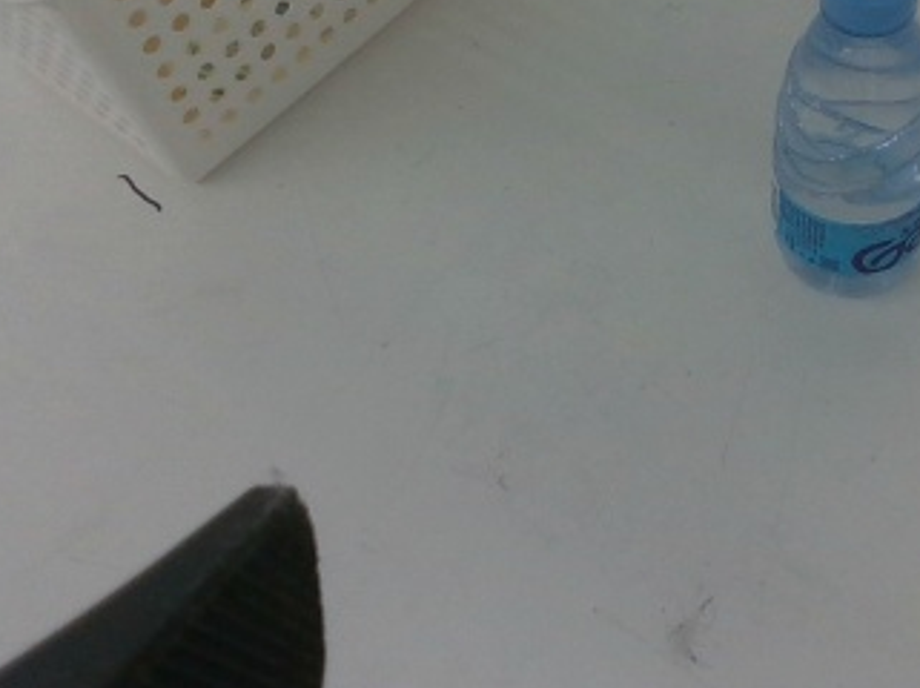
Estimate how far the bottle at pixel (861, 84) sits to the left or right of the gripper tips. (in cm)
right by 7.0

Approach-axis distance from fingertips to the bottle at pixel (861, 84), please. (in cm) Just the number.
35.6

